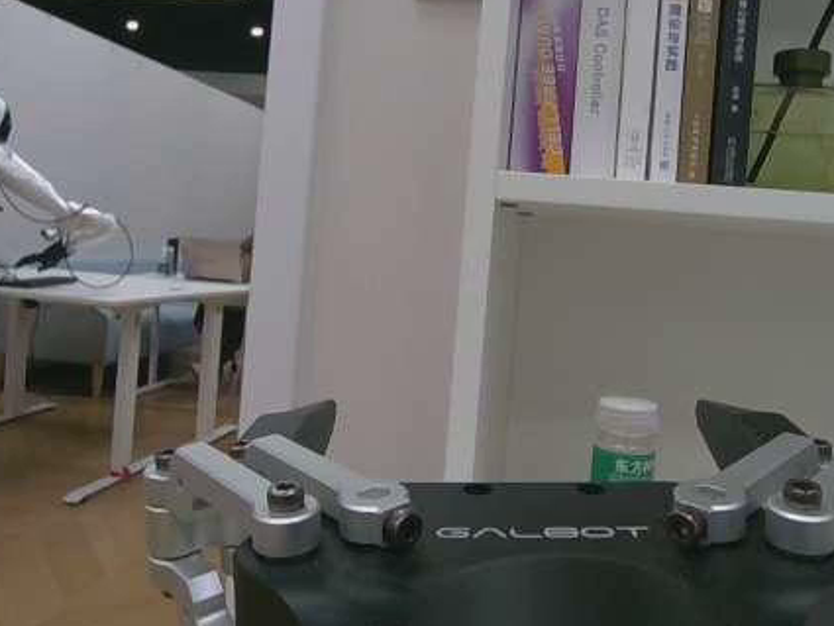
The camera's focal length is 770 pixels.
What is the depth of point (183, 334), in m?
4.370
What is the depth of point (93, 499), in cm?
267.8
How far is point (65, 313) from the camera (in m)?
3.978
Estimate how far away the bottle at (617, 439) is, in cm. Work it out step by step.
True span ≈ 3.7 cm
Opposite edges: (597, 437), (656, 443)
Span in the image = √((656 − 597)² + (443 − 437)²) = 59 px
Distance from the camera = focal length × true span ÷ span in the image = 770 × 3.7 ÷ 59 = 48.3 cm
